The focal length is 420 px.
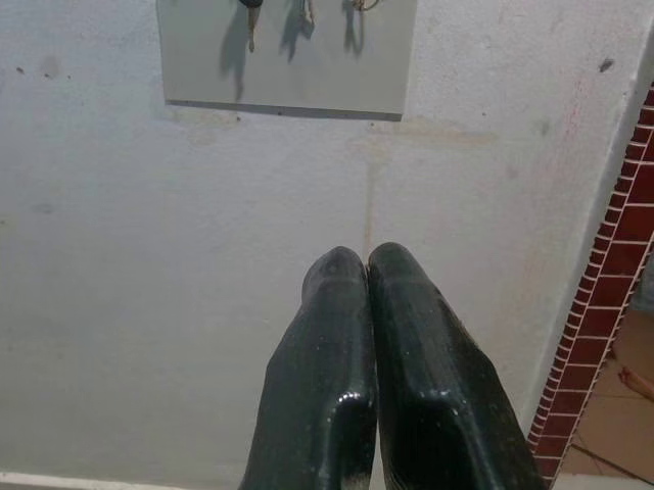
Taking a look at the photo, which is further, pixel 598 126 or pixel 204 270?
pixel 204 270

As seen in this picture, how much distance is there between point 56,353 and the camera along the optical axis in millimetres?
720

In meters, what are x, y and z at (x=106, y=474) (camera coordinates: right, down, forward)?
(-0.452, 0.484, 0.849)

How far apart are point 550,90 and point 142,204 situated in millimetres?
556

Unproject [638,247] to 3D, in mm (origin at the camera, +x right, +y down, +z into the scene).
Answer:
(411, 11, 545)

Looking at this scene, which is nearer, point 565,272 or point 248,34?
point 248,34

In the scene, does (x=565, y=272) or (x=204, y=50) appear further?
(x=565, y=272)

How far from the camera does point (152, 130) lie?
547 mm

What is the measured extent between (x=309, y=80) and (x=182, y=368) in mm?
523

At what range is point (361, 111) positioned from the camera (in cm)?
51.5

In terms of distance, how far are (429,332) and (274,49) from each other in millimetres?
493

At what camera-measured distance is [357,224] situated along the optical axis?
0.583 meters

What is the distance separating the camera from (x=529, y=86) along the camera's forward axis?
1.628 ft

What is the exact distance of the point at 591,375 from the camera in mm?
638

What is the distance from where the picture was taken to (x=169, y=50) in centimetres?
50.2

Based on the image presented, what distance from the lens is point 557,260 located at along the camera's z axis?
1.937ft

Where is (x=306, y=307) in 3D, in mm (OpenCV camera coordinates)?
(-4, 12, 73)

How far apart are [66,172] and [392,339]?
648mm

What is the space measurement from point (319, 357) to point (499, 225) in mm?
565

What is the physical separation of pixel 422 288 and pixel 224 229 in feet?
1.811

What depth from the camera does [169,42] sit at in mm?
498
